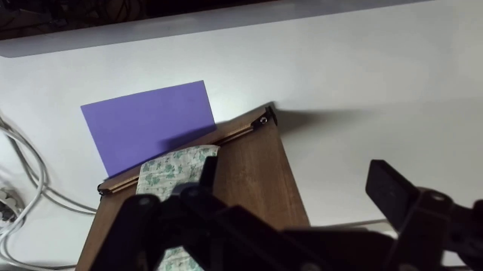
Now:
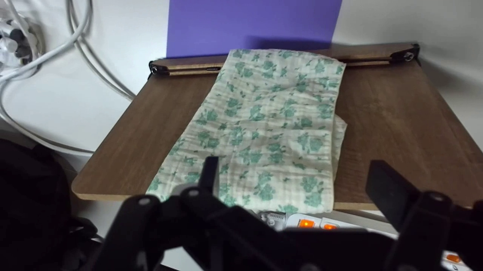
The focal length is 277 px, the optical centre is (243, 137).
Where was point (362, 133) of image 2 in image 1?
[232, 202]
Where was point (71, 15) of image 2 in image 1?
[31, 174]
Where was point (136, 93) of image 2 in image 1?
[100, 209]
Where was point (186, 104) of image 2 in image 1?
hidden
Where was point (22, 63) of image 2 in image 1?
[11, 222]
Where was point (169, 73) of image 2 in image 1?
[112, 192]
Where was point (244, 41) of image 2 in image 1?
[156, 146]
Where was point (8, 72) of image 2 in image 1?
[5, 231]
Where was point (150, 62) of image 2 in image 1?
[98, 187]
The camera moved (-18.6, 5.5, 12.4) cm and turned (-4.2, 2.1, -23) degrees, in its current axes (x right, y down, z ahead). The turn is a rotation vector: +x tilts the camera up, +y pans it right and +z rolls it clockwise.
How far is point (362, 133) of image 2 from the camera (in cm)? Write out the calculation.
Same point in image 1: (232, 202)
Lens distortion: small
With the camera's turn undone = (232, 202) rotated by (4.2, -2.1, 23) degrees = (202, 170)
Parallax in x = 202 - 362 = -160 px
Pixels from centre = 202 - 243 = -41 px
Depth = (focal length · move right - pixels from centre · move ahead) / parallax = (277 · (-18.6) - (-41) · 12.4) / (-160) = (-5152.2 - (-508.4)) / (-160) = -4643.8 / (-160) = 29.0 cm
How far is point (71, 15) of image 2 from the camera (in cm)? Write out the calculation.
Same point in image 1: (31, 174)
Lens distortion: small
With the camera's turn undone = (31, 174) rotated by (4.2, -2.1, 23) degrees = (20, 64)
Parallax in x = 20 - 71 = -51 px
Pixels from centre = 20 - 243 = -223 px
Depth = (focal length · move right - pixels from centre · move ahead) / parallax = (277 · (-18.6) - (-223) · 12.4) / (-51) = (-5152.2 - (-2765.2)) / (-51) = -2387 / (-51) = 46.8 cm
